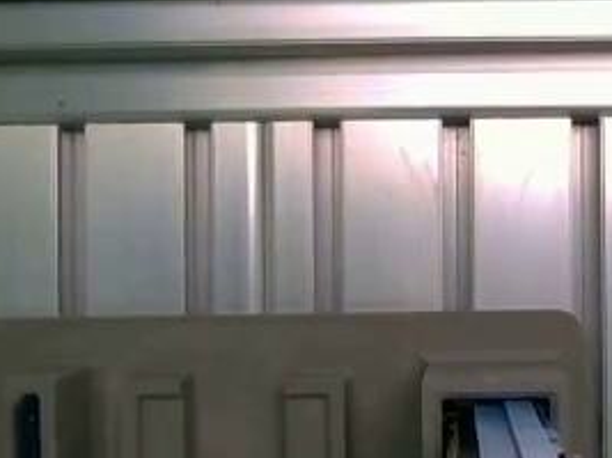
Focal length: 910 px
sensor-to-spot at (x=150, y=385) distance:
0.271 m
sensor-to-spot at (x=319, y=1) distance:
0.279 m
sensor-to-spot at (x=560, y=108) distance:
0.267 m
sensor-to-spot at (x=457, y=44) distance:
0.272 m
